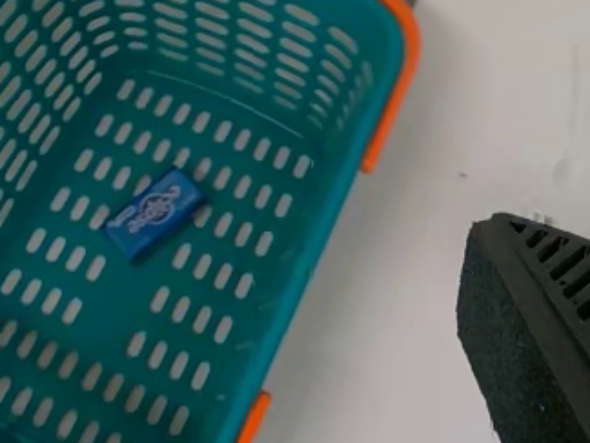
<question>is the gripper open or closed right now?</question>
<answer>Can't tell, since only one side of the gripper is in view.</answer>
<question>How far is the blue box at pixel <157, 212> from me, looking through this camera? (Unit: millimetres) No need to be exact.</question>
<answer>543</answer>
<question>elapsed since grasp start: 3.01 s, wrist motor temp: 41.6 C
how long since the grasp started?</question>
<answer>3.01 s</answer>
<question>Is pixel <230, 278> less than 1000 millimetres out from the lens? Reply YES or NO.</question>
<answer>YES</answer>
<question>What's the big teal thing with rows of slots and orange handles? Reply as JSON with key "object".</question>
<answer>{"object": "basket"}</answer>
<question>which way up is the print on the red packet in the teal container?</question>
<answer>The packet in there isn't red, it's blue with white print.</answer>
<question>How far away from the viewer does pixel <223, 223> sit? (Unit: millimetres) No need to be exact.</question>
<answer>570</answer>
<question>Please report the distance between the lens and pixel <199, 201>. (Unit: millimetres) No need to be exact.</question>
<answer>551</answer>
